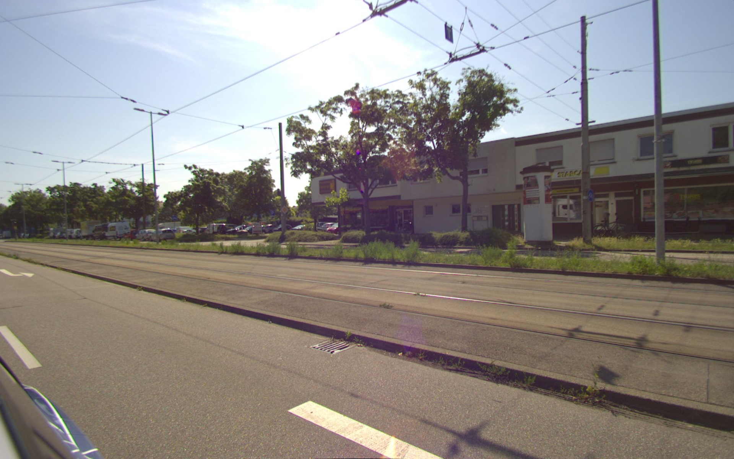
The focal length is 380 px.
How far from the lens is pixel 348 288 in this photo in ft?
28.5

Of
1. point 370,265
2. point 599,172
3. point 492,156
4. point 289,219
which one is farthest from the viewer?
point 289,219

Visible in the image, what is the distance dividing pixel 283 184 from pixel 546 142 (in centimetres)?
2156

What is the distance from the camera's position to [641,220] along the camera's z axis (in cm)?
2424

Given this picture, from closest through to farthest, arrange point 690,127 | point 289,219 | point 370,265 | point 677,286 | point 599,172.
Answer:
point 677,286, point 370,265, point 690,127, point 599,172, point 289,219

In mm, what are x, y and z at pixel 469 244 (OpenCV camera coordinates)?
(6106, 903, 21613)

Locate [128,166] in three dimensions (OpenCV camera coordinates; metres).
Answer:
(-15.01, -3.89, 24.60)

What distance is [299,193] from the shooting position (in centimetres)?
6830

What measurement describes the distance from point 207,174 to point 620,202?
1658 inches

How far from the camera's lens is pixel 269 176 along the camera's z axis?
50516 mm

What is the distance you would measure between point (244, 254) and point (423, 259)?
10.3 m

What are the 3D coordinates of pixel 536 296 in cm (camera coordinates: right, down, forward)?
(331, 125, 720)

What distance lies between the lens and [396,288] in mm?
8634

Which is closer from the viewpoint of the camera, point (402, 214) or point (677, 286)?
point (677, 286)

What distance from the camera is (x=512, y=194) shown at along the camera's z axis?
2936 cm

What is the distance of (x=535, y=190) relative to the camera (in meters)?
19.9

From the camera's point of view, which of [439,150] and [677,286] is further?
[439,150]

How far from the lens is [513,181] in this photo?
27.4 meters

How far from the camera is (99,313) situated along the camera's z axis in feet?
23.6

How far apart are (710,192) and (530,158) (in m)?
11.9

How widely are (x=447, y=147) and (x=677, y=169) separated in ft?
42.2

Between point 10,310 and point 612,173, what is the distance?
2795cm
